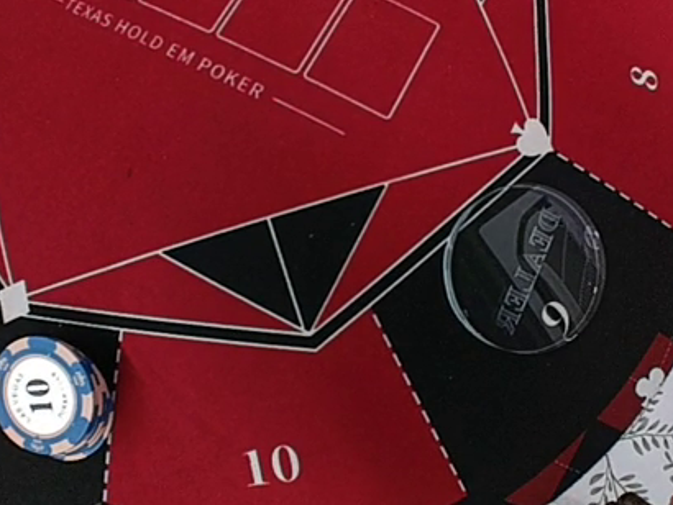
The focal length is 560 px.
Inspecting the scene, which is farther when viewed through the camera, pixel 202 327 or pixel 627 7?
pixel 627 7

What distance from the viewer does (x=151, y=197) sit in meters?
0.189

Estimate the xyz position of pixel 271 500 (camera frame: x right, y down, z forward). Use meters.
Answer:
(-0.023, 0.087, 0.183)

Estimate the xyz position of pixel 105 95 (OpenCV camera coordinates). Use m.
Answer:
(-0.086, -0.058, 0.191)

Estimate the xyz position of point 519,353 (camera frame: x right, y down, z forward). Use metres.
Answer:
(0.065, 0.036, 0.191)

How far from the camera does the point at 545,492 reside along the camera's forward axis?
0.188 meters

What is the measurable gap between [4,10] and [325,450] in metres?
0.217

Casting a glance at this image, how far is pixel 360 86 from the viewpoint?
0.644 feet

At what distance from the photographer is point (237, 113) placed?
0.193 meters

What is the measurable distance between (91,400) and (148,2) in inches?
5.81

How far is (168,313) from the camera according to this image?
0.186 meters

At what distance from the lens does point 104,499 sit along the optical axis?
0.587 ft

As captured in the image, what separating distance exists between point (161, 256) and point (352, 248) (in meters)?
0.066

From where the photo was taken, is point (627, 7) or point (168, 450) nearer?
point (168, 450)

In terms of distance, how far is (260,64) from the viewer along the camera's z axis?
0.195m

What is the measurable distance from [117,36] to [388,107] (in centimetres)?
10.7

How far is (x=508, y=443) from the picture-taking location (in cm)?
18.9

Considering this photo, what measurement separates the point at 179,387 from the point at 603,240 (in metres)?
0.165

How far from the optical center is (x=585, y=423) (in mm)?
191

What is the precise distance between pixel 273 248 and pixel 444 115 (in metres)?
0.078

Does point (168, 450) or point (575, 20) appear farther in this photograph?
point (575, 20)
